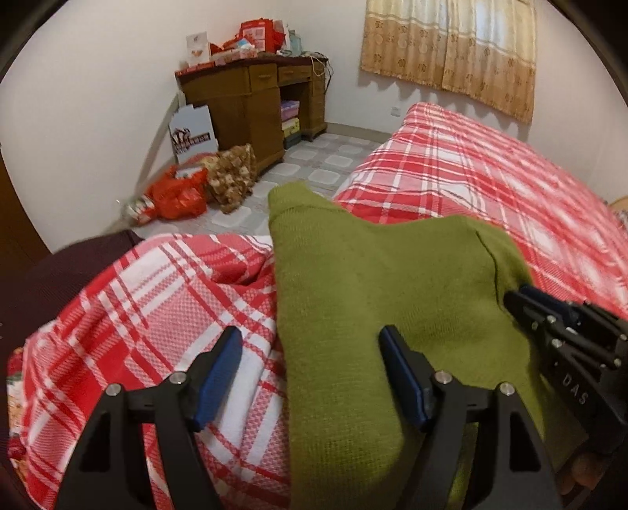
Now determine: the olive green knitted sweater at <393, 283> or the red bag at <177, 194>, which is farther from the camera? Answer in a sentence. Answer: Between the red bag at <177, 194> and the olive green knitted sweater at <393, 283>, the one that lies farther from the camera is the red bag.
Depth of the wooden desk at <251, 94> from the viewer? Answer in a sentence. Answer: The wooden desk at <251, 94> has a depth from the camera of 105.0cm.
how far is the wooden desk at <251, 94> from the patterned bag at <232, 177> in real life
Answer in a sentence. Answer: Measured point to point, the patterned bag at <232, 177> and the wooden desk at <251, 94> are 49.6cm apart.
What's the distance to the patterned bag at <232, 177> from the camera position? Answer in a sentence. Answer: In camera coordinates, the patterned bag at <232, 177> has a depth of 119.9cm.
